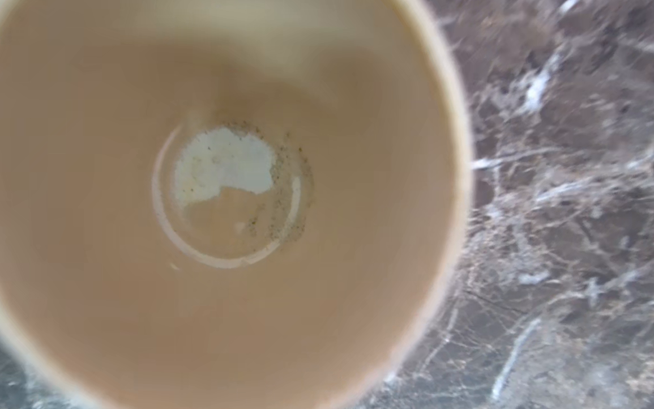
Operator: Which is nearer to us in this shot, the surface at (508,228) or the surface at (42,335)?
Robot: The surface at (42,335).
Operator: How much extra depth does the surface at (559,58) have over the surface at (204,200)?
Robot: 54 mm.
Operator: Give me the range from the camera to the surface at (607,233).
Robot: 196 mm.
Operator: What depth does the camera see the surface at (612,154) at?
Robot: 196 mm.
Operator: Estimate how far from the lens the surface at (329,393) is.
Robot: 67 mm.
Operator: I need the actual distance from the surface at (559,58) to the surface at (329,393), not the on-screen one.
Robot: 183 mm.
